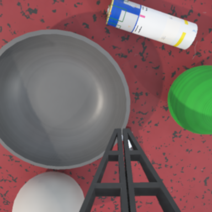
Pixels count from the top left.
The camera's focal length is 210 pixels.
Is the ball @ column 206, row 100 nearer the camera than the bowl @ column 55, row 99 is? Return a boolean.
true
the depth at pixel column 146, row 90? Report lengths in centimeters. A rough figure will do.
The camera is 20 cm from pixel column 146, row 90.
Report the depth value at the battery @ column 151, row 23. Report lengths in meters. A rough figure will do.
The camera is 0.16 m from the battery @ column 151, row 23.
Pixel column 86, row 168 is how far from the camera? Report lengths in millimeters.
222 mm, roughly.
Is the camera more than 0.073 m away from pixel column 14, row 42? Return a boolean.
true
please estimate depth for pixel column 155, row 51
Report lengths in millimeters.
Approximately 184 mm.
